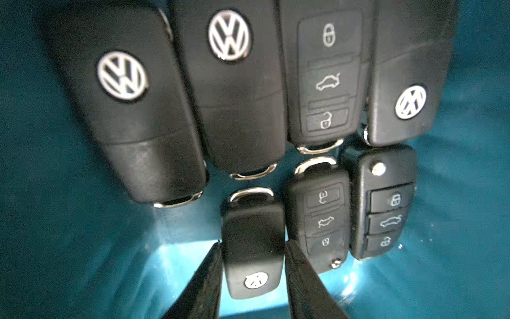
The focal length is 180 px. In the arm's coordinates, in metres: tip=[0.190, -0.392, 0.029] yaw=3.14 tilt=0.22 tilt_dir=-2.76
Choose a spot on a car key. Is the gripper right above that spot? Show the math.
Car key: pixel (252, 256)
Going straight down, the gripper lands at: (254, 253)
Offset right in the picture ≈ -0.002 m
Offset up in the picture ≈ 0.006 m
Picture right, in the arm's axes = (cos(yaw), sin(yaw)) = (cos(3.14), sin(3.14)) = (-1.000, 0.002)
Picture up, in the arm's axes = (-sin(yaw), cos(yaw)) = (-0.002, -1.000)
Move = offset right × picture right + offset up × picture up = -0.002 × (-1.000, 0.002) + 0.006 × (-0.002, -1.000) = (0.002, -0.006) m
Target = tip + move = (0.190, -0.392) + (0.002, -0.006) = (0.192, -0.398) m
Length of the move = √(0.002² + (-0.006)²) = 0.006 m
Lined up (within 0.02 m)? 0.006 < 0.02, so yes
